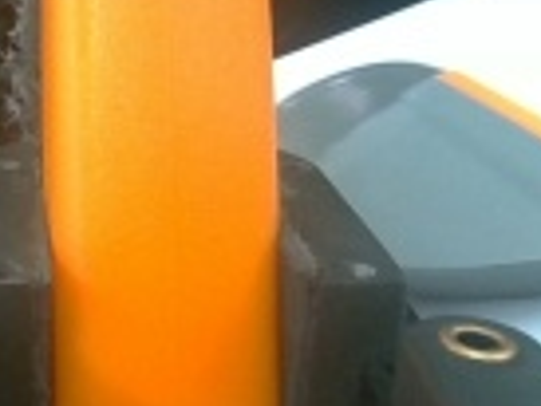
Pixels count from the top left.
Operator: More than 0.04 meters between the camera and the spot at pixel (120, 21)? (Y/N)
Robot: Y.
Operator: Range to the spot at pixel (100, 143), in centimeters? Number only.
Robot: 7.5
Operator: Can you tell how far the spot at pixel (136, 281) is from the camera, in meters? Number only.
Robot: 0.076
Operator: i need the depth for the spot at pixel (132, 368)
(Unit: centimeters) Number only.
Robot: 7.7
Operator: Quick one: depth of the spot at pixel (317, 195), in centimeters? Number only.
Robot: 9.6
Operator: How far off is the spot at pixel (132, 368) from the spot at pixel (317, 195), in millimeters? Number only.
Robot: 30
